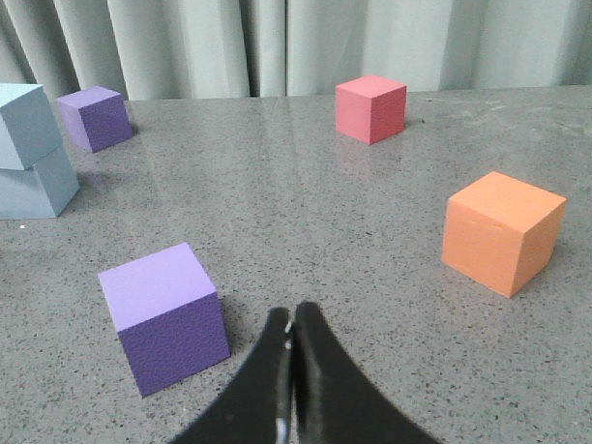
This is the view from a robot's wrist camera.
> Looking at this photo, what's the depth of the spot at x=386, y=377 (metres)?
~0.307 m.
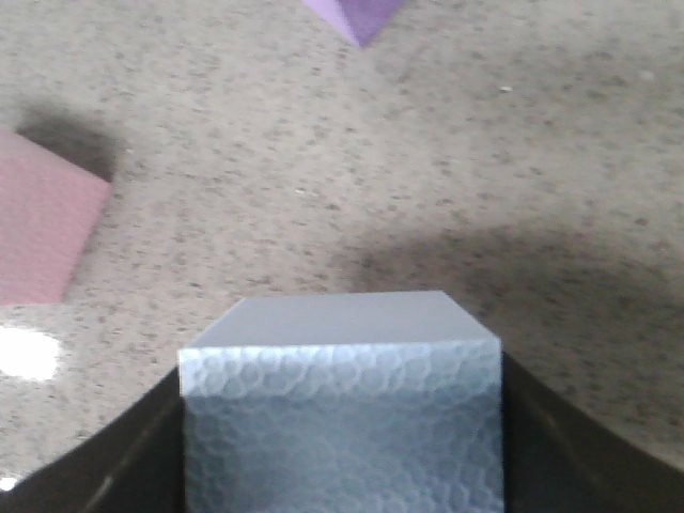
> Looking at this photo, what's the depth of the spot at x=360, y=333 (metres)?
~0.109 m.
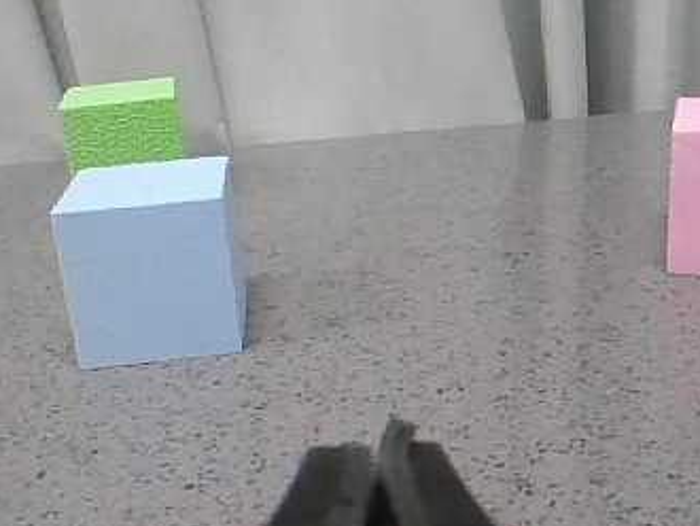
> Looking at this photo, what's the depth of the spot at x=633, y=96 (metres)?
~0.709 m.
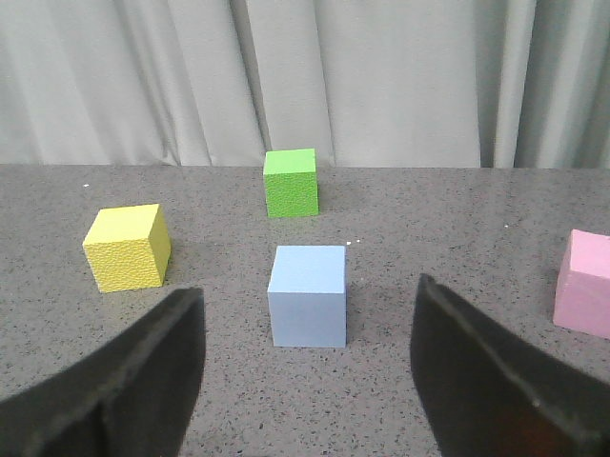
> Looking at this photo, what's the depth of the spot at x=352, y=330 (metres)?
~0.400 m.
